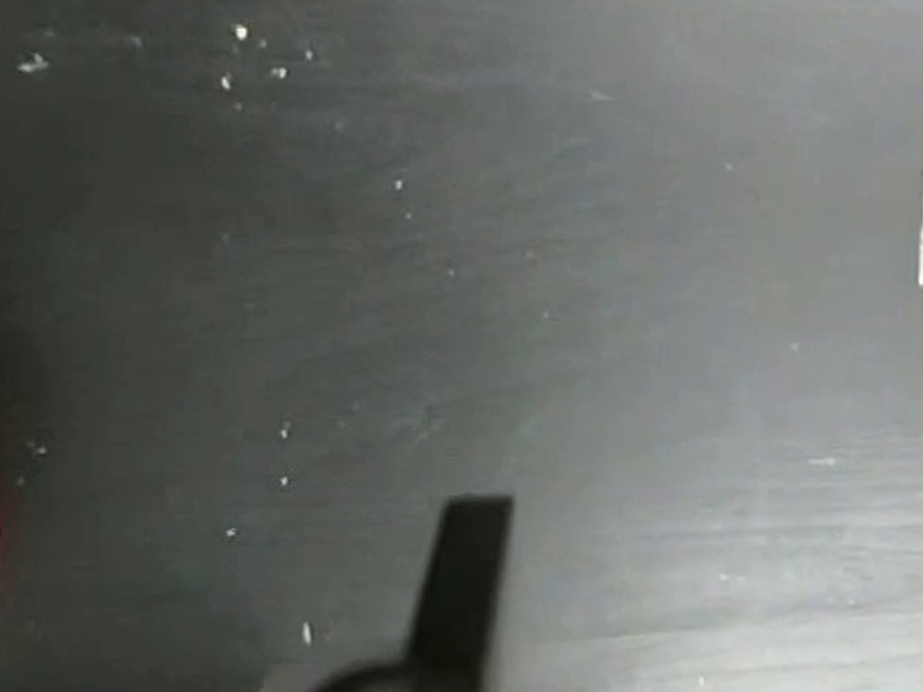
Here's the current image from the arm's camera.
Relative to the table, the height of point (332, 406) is 0.0 cm.
